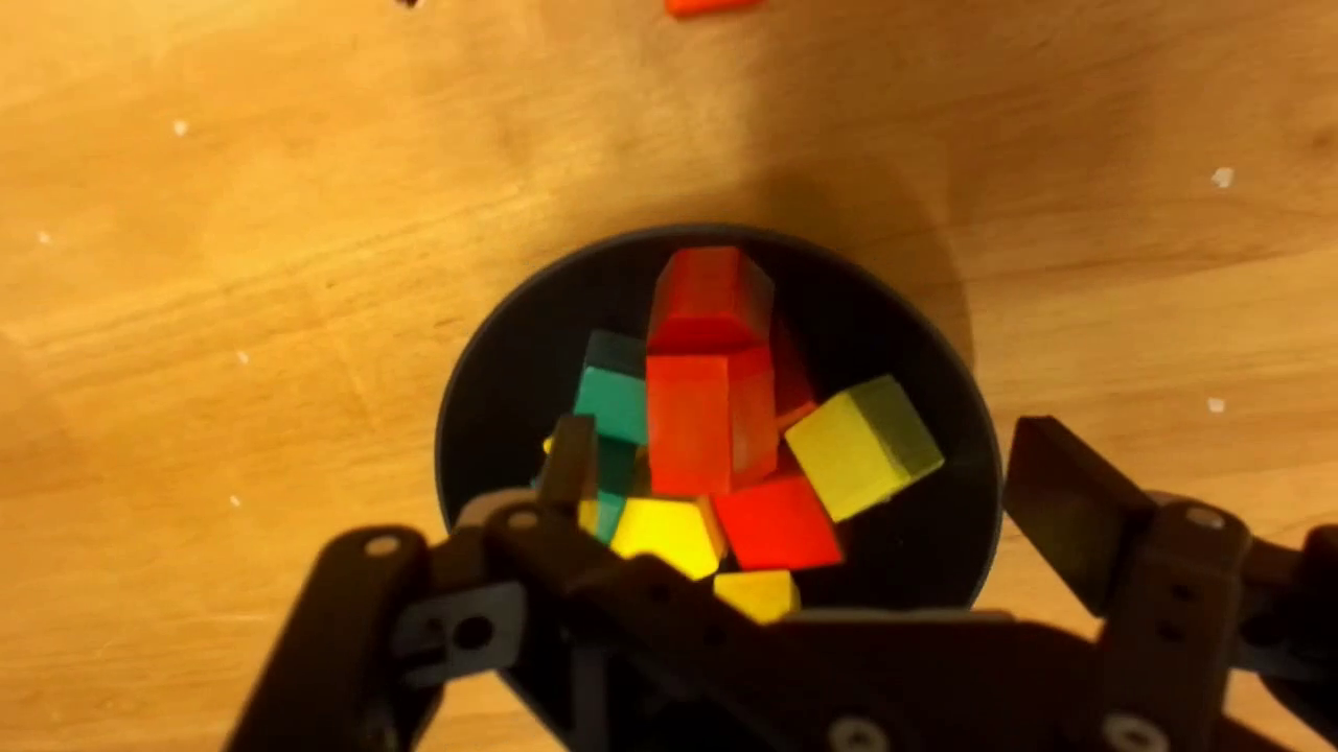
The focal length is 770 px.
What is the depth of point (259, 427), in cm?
32.7
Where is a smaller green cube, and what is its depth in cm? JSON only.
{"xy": [610, 393], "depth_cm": 25.1}
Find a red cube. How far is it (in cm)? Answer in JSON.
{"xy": [774, 518], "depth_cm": 26.0}
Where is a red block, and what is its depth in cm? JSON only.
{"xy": [708, 390], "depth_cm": 21.1}
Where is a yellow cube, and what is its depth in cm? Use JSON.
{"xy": [861, 442], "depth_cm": 23.7}
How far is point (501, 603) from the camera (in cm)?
11.2
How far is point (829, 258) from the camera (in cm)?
19.6
